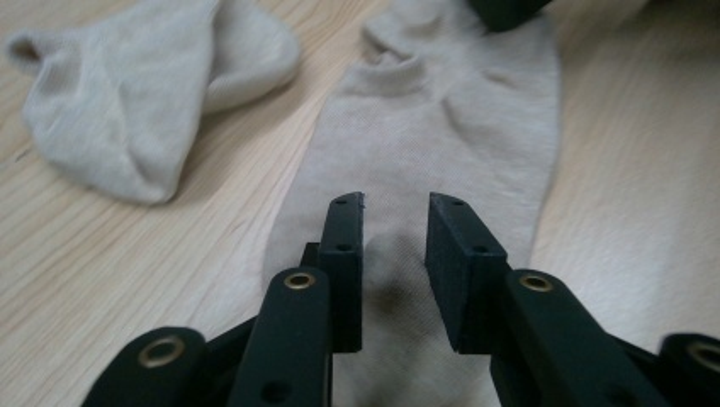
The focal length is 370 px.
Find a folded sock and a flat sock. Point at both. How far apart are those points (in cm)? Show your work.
Folded sock: pixel (145, 94), depth: about 12.8 cm
Flat sock: pixel (442, 128), depth: about 12.6 cm
Gap in the image plane: about 10.4 cm
Depth gap = 12.8 - 12.6 = 0.2 cm
Total distance = sqrt(gap in the image plane^2 + depth gap^2) = sqrt(10.4^2 + 0.2^2) = 10.4 cm
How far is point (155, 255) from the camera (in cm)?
12.4
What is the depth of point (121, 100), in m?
0.13
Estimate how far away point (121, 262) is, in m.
0.12
